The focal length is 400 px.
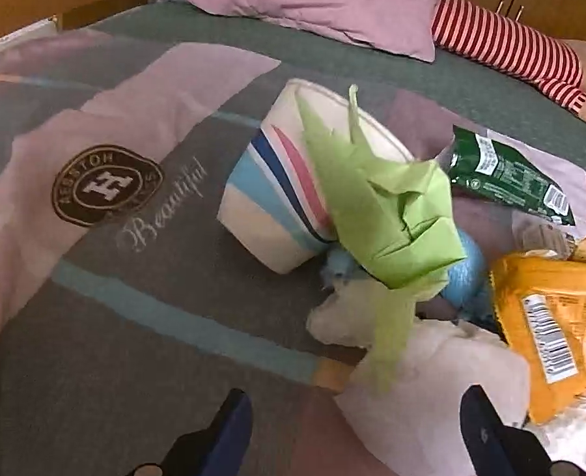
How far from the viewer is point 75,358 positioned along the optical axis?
0.16m

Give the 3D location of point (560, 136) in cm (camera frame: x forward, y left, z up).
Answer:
(54.8, -43.5, 18.8)

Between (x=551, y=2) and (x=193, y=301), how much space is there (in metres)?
1.33

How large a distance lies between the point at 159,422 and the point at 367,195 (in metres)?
0.13

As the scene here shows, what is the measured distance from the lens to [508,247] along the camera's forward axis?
269 millimetres

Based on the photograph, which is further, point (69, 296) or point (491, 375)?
point (69, 296)

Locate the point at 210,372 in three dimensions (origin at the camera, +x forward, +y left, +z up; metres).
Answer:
(0.168, 0.038, -0.058)

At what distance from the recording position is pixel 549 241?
0.25 meters

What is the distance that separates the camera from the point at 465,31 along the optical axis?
0.75 metres

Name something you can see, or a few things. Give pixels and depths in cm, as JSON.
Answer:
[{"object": "dark green wrapper", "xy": [507, 175], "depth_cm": 27.1}]

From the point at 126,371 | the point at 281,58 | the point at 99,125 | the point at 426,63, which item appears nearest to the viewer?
the point at 126,371

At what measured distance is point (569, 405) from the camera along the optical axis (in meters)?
0.13

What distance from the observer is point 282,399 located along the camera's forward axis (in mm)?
163

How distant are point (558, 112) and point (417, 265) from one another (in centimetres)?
77.5

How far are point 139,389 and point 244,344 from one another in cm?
5.3

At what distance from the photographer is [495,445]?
77 millimetres

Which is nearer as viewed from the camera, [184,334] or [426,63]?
[184,334]

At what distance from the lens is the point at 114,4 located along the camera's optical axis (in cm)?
67.4
